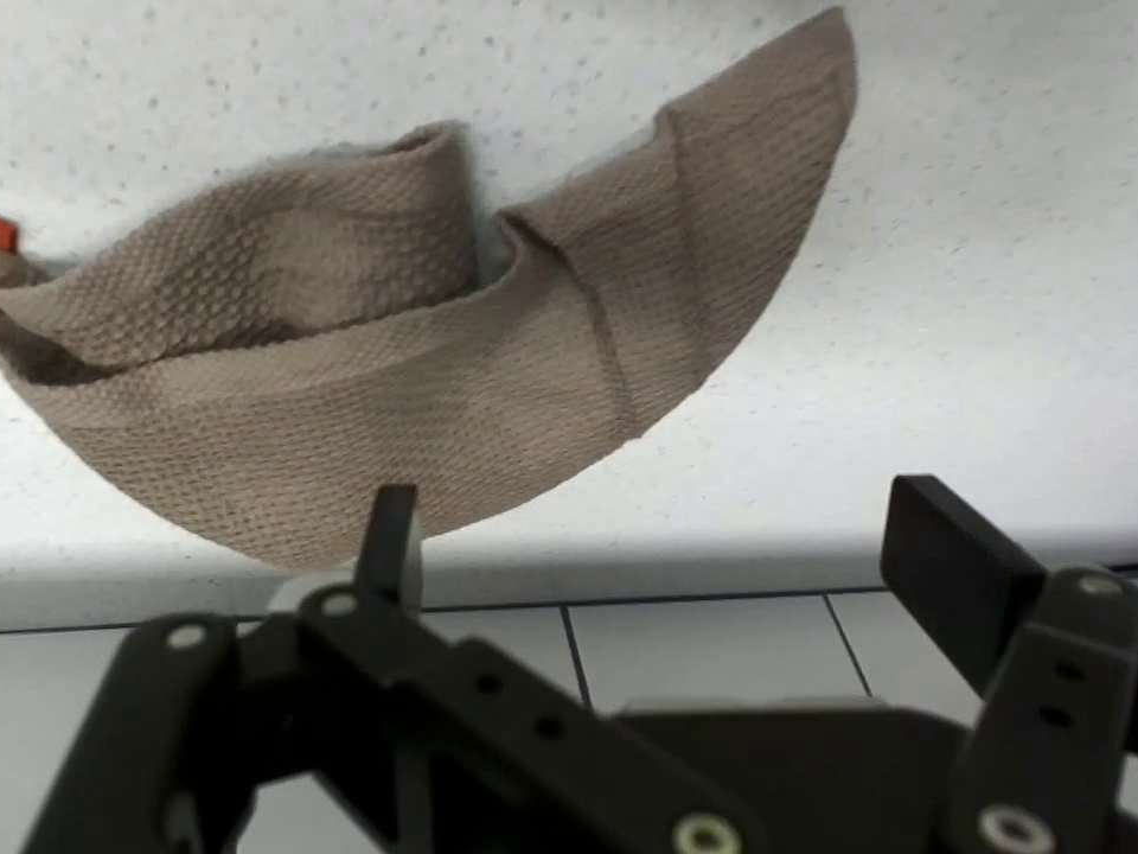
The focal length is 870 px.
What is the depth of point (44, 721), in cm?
41.4
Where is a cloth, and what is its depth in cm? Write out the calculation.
Location: (294, 440)
Endpoints: (52, 430), (809, 227)
Size in the image = √((809 - 52)² + (430 - 227)²) = 784 px
Actual size ≈ 27.7 cm
Distance from the camera = focal length · actual size / size in the image = 870 · 27.7 / 784 = 30.7 cm
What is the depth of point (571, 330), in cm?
32.6
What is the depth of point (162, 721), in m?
0.093
